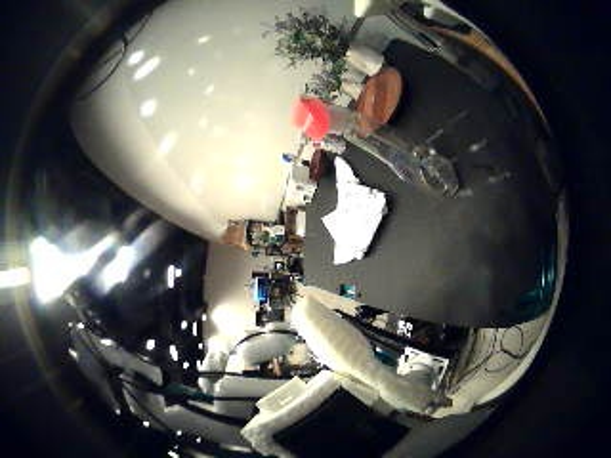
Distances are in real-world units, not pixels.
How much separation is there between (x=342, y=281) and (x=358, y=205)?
28.4cm

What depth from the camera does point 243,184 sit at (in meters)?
1.464

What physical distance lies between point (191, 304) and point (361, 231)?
560.7cm

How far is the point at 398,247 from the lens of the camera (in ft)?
0.956

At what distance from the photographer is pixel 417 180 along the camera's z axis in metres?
0.148

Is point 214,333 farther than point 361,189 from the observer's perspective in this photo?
Yes

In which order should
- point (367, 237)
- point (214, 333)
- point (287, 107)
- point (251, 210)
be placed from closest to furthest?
point (367, 237) → point (287, 107) → point (251, 210) → point (214, 333)

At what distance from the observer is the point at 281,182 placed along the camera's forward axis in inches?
56.74

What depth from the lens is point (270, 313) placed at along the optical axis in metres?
4.267

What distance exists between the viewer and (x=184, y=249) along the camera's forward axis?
11.562 ft

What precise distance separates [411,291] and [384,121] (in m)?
0.411

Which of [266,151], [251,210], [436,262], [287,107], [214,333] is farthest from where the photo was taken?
[214,333]

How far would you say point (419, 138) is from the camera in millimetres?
237

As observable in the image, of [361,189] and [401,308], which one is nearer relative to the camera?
[401,308]

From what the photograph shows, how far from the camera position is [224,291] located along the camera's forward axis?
446.9 cm

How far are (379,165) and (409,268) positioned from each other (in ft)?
0.968

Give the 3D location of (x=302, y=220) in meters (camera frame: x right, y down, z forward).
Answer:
(-0.033, -0.052, 1.572)

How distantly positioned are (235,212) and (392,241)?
2296 millimetres

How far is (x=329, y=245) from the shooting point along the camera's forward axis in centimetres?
65.1

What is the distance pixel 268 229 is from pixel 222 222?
58.74 inches

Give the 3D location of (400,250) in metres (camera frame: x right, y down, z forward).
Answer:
(0.209, 0.057, 0.284)

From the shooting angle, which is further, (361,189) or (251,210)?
(251,210)

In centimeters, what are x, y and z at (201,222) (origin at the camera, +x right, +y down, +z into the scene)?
(-237.9, -6.6, 286.0)
